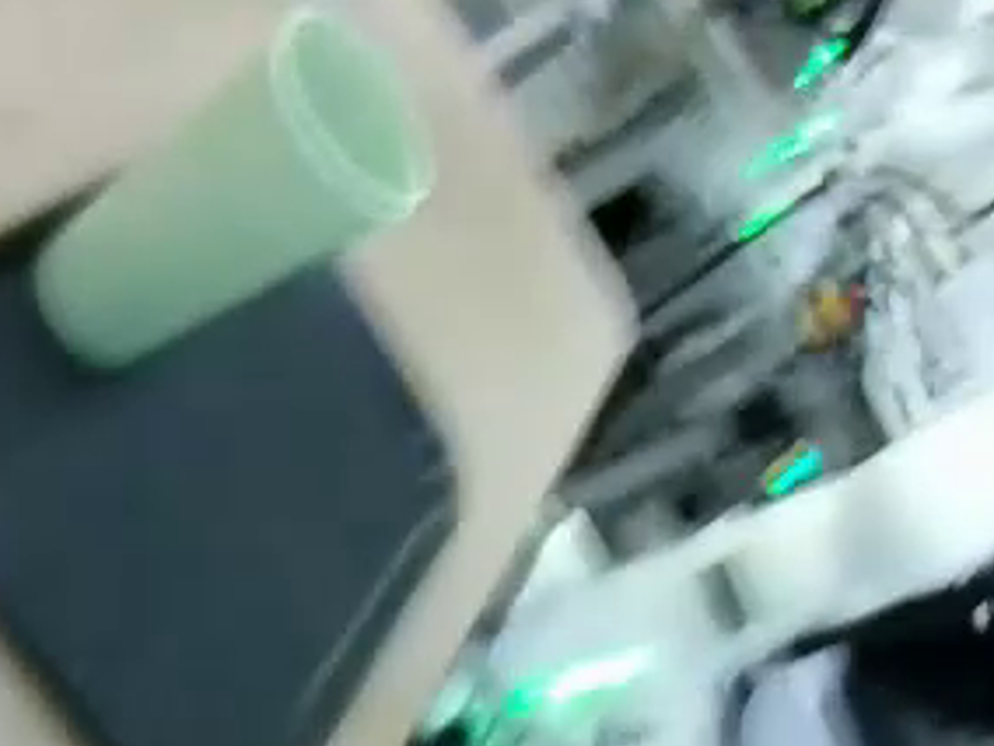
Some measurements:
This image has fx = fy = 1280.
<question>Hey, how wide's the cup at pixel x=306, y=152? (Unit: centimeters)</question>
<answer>approx. 7.0 centimeters</answer>
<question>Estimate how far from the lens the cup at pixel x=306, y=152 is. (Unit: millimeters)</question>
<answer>approx. 442 millimeters</answer>
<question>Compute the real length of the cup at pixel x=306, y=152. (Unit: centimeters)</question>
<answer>approx. 18.2 centimeters</answer>
